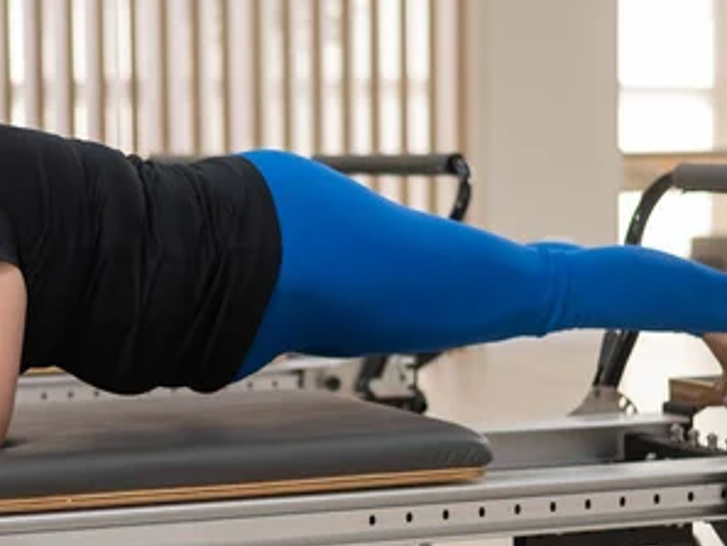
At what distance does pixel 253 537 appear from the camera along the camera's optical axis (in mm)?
2227

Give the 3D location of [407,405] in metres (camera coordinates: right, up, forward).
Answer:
(0.08, -0.25, 3.86)

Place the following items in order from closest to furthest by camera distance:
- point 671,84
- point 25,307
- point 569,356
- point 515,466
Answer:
point 25,307, point 515,466, point 569,356, point 671,84

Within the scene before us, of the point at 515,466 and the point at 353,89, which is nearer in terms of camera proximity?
the point at 515,466

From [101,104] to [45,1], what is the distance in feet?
1.17

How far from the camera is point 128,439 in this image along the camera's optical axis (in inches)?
90.8

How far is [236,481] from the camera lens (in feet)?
7.28

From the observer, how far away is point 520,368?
5808mm

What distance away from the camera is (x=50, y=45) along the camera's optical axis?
6.38 m

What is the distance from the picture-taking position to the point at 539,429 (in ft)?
8.86

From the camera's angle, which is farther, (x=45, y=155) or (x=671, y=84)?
(x=671, y=84)

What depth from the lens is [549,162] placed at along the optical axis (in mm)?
6741

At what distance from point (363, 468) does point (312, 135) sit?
447 centimetres

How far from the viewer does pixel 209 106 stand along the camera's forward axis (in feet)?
21.6

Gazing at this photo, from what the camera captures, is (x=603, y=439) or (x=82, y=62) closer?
(x=603, y=439)

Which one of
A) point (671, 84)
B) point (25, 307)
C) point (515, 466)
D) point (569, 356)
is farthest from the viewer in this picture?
point (671, 84)

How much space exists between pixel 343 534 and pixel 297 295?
11.1 inches

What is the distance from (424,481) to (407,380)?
59.9 inches

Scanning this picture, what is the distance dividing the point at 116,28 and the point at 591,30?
1523mm

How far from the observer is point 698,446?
8.82 ft

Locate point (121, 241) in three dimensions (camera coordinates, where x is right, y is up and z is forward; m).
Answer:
(-0.27, 0.04, 2.28)

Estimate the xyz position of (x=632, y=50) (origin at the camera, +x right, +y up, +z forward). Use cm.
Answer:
(131, 109, 1029)

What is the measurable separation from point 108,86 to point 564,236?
5.01ft
